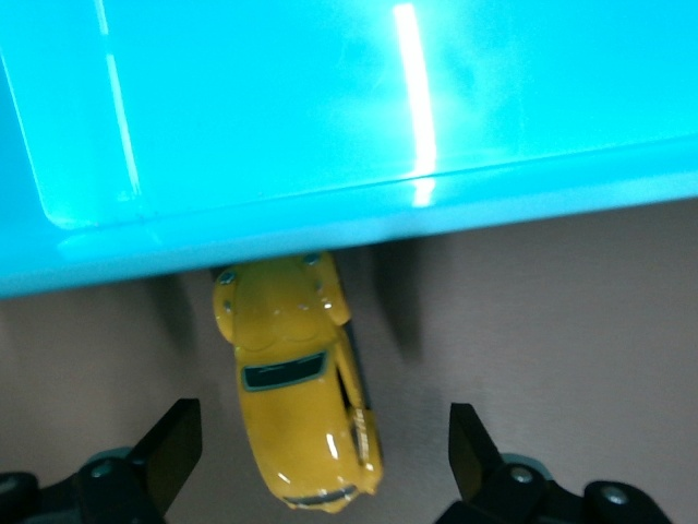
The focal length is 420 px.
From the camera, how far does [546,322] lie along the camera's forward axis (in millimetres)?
173

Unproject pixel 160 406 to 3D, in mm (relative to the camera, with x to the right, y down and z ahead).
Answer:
(-83, 60, 181)

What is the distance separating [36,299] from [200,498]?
11.1 cm

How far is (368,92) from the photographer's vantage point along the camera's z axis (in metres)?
0.160

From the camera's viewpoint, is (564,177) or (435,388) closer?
(564,177)

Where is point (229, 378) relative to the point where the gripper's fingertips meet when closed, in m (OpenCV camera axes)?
(-0.042, -0.015, 0.014)

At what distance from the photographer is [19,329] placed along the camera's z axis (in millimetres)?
175

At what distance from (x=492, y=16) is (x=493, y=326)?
0.118 meters

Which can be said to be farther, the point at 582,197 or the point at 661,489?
the point at 661,489

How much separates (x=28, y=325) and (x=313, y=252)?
127 millimetres

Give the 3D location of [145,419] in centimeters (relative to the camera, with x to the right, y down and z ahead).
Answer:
(-9.0, 6.6, 18.2)

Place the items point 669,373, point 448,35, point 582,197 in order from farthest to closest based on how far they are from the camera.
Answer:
point 669,373
point 448,35
point 582,197

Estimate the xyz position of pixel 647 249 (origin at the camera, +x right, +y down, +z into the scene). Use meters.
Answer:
(0.117, -0.007, 0.167)

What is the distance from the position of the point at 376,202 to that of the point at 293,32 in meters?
0.071

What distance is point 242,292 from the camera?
15.0 cm

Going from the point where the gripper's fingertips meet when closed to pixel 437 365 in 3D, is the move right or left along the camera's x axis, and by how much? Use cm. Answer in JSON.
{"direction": "right", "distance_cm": 4.6}

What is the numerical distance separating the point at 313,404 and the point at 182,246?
0.068m

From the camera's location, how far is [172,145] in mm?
164

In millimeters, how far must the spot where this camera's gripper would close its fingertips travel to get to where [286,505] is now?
56

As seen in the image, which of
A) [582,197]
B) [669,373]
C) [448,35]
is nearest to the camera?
[582,197]

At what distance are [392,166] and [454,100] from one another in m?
0.034

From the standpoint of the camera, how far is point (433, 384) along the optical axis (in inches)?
7.01

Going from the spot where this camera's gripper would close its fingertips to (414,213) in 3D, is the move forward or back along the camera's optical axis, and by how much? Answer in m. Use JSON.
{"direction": "back", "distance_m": 0.044}

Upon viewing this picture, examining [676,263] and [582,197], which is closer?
[582,197]

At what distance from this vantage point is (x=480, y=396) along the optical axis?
179 millimetres

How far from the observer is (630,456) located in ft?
0.601

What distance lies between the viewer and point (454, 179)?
16.1cm
